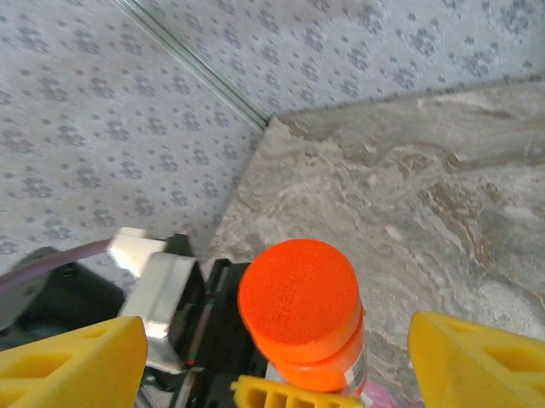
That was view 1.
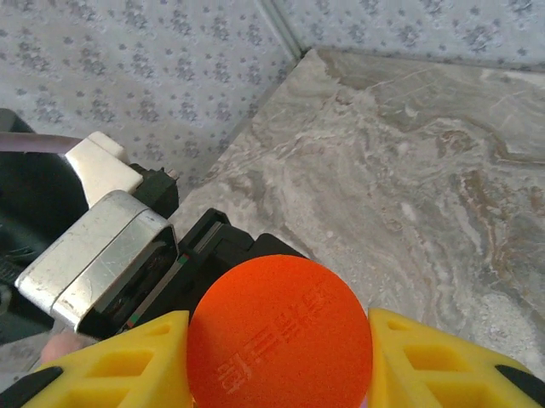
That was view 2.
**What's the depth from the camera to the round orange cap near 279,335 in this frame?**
about 8.1 cm

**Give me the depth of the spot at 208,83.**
about 73.5 cm

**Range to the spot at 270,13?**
about 74.5 cm

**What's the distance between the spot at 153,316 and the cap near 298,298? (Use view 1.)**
about 6.2 cm

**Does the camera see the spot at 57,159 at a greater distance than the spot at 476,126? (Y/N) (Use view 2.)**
N

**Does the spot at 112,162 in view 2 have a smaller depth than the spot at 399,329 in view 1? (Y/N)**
Y

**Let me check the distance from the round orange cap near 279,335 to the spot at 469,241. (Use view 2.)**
about 38.1 cm

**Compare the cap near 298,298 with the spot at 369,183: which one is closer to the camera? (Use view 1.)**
the cap near 298,298

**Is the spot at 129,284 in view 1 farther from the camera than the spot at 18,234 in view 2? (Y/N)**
Y

